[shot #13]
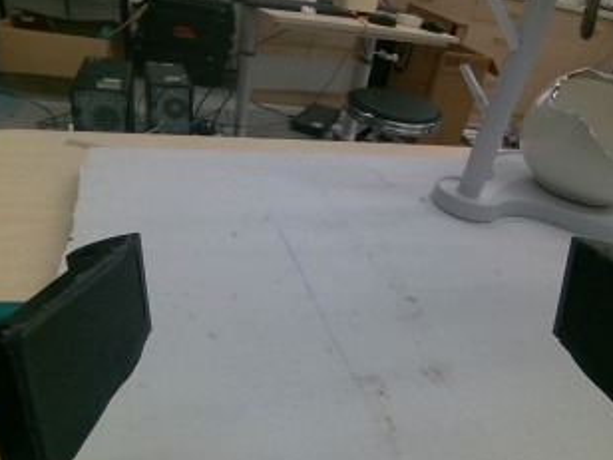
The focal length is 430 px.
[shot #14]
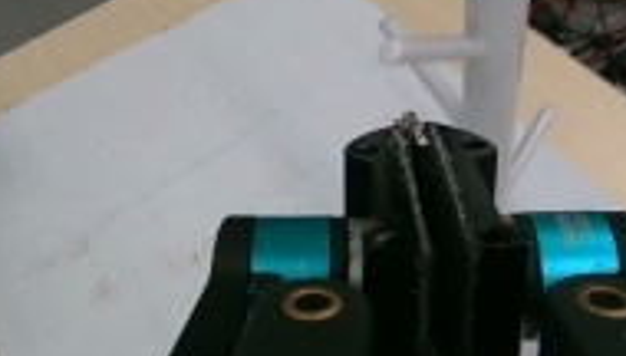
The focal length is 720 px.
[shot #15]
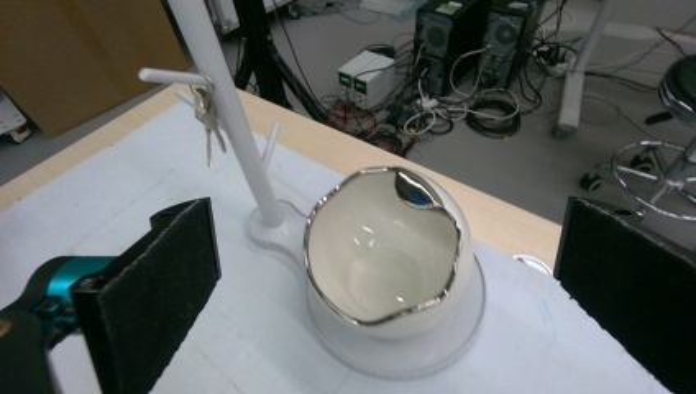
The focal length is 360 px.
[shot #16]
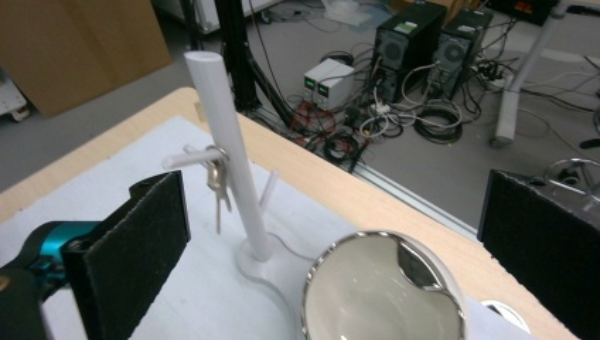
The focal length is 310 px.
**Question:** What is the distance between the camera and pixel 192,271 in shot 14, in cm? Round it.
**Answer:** Roughly 42 cm from the viewpoint.

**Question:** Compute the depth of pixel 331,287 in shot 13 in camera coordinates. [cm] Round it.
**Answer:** Somewhere near 27 cm.

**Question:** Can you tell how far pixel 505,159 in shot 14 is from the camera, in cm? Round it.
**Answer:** 28 cm, roughly.

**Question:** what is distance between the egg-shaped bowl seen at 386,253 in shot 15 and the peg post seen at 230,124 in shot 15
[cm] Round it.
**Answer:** Around 18 cm, point to point.

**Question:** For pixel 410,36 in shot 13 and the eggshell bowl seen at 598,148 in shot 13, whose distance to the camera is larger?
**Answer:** The more distant is pixel 410,36 in shot 13.

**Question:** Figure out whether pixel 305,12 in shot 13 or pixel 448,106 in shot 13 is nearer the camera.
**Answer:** Pixel 305,12 in shot 13 sits closer.

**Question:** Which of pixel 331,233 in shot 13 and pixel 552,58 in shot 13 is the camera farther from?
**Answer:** pixel 552,58 in shot 13

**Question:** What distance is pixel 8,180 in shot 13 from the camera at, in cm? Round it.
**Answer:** Roughly 34 cm from the viewpoint.

